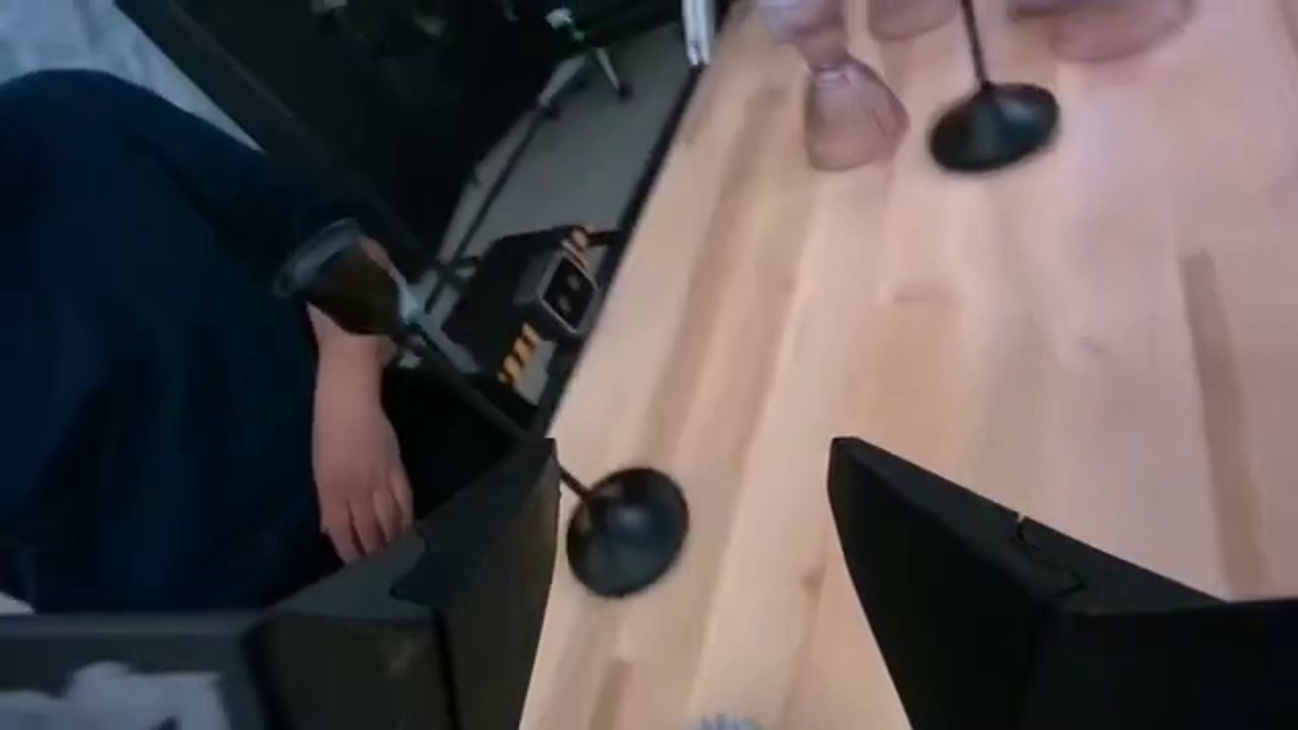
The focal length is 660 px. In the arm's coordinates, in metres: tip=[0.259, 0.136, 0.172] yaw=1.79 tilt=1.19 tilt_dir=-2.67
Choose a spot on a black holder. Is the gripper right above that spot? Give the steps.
Black holder: at (623, 532)
Going straight down, the gripper lands: below the image
Gap right in the image ≈ -0.117 m
Gap up in the image ≈ 0.097 m
Image right, in the arm's axes = (cos(yaw), sin(yaw)) = (cos(1.79), sin(1.79)) = (-0.217, 0.976)
Image up, in the arm's axes = (-sin(yaw), cos(yaw)) = (-0.976, -0.217)
Move = gap right × image right + gap up × image up = -0.117 × (-0.217, 0.976) + 0.097 × (-0.976, -0.217) = (-0.069, -0.135) m
Goal = tip + move = (0.259, 0.136) + (-0.069, -0.135) = (0.190, 0.001) m
Length of the move = √((-0.069)² + (-0.135)²) = 0.152 m
Lined up (within 0.02 m)? 0.152 ≥ 0.02, so no
